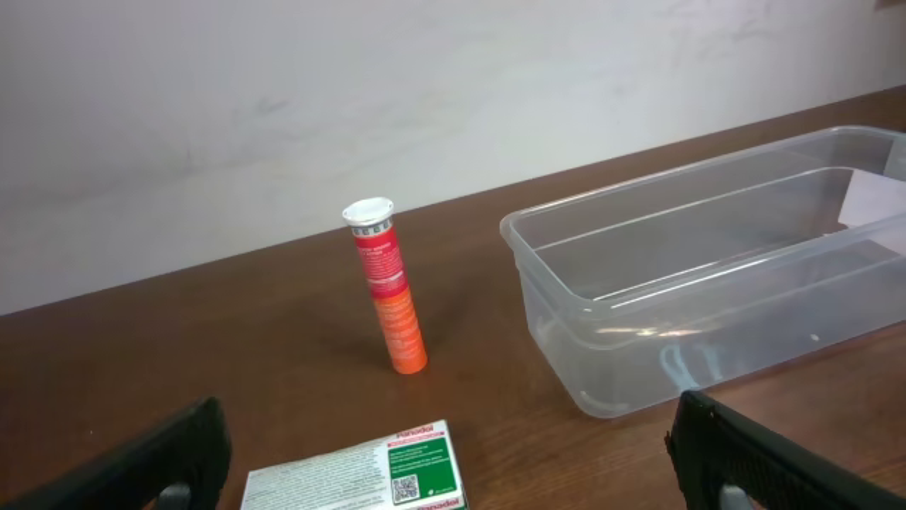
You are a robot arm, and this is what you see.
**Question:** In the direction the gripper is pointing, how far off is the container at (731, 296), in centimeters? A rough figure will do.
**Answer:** Around 14 cm forward.

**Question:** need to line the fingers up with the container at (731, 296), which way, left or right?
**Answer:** It's right for the container at (731, 296).

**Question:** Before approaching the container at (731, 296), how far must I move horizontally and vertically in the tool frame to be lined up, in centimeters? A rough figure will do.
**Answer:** Move 15 cm right and 6 cm down.

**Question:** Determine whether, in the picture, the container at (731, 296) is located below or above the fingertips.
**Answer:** In the picture, the container at (731, 296) is above the fingertips.

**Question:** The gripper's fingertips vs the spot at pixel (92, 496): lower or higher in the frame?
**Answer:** The gripper's fingertips are higher in the frame.

